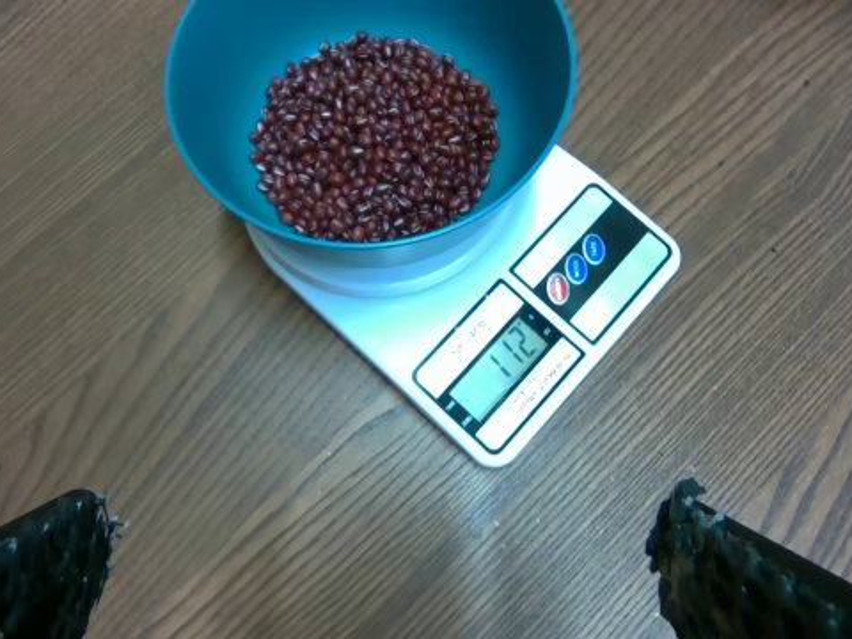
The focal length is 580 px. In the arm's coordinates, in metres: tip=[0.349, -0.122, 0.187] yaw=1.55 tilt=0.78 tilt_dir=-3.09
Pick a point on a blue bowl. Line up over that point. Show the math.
Blue bowl: pixel (506, 41)
Where the gripper would land: (416, 515)
Offset right in the picture: about 0.047 m
Offset up in the picture: about 0.214 m
Picture right, in the arm's axes = (cos(yaw), sin(yaw)) = (cos(1.55), sin(1.55)) = (0.021, 1.000)
Picture up, in the arm's axes = (-sin(yaw), cos(yaw)) = (-1.000, 0.021)
Move = offset right * picture right + offset up * picture up = 0.047 * (0.021, 1.000) + 0.214 * (-1.000, 0.021) = (-0.213, 0.051) m
Target = tip + move = (0.349, -0.122) + (-0.213, 0.051) = (0.136, -0.071) m
Distance to move = sqrt((-0.213)^2 + 0.051^2) = 0.219 m
Lined up already (within 0.02 m)? 0.219 >= 0.02, so no
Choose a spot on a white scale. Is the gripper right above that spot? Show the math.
White scale: pixel (487, 322)
Where the gripper would land: (416, 515)
Offset right in the picture: about 0.036 m
Offset up in the picture: about 0.090 m
Picture right, in the arm's axes = (cos(yaw), sin(yaw)) = (cos(1.55), sin(1.55)) = (0.021, 1.000)
Picture up, in the arm's axes = (-sin(yaw), cos(yaw)) = (-1.000, 0.021)
Move = offset right * picture right + offset up * picture up = 0.036 * (0.021, 1.000) + 0.090 * (-1.000, 0.021) = (-0.089, 0.038) m
Target = tip + move = (0.349, -0.122) + (-0.089, 0.038) = (0.260, -0.084) m
Distance to move = sqrt((-0.089)^2 + 0.038^2) = 0.097 m
Lined up (within 0.02 m)? 0.097 >= 0.02, so no
